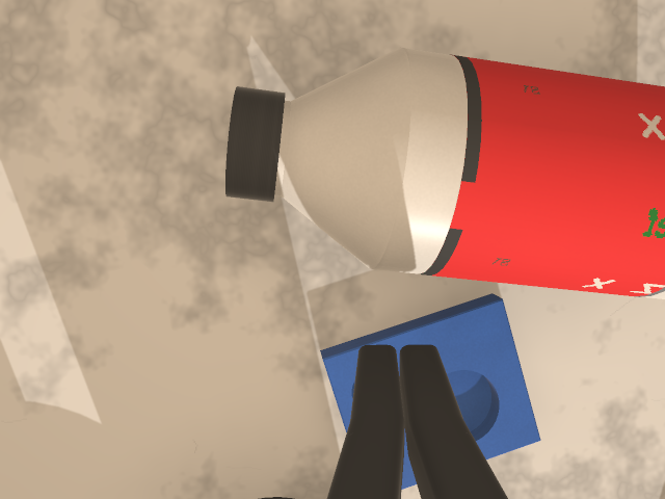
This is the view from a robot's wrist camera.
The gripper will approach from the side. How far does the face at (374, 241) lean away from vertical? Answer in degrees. 34 degrees
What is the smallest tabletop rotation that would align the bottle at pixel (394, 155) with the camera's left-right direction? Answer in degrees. 7 degrees
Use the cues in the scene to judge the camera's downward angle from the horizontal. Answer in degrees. 81 degrees
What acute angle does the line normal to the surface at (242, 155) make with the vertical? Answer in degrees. 15 degrees
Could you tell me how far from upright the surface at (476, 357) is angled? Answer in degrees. 90 degrees
